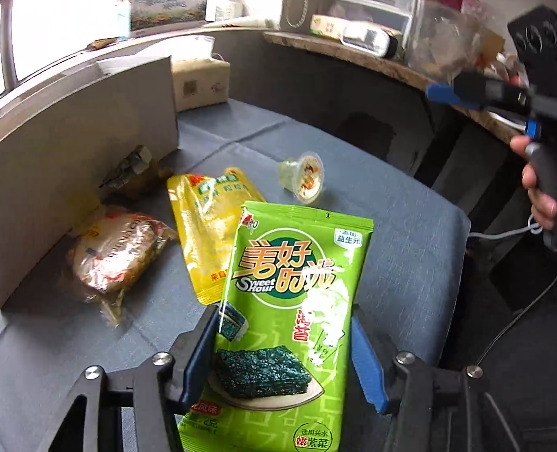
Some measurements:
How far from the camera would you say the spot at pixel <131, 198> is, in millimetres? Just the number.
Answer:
223
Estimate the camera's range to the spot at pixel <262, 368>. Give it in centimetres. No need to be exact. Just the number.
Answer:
9
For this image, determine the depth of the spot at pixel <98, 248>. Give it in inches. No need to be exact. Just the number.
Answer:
6
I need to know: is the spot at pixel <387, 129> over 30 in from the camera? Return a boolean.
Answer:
True
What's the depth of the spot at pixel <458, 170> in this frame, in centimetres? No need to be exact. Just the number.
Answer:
75
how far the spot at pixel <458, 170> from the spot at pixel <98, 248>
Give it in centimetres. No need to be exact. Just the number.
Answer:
104
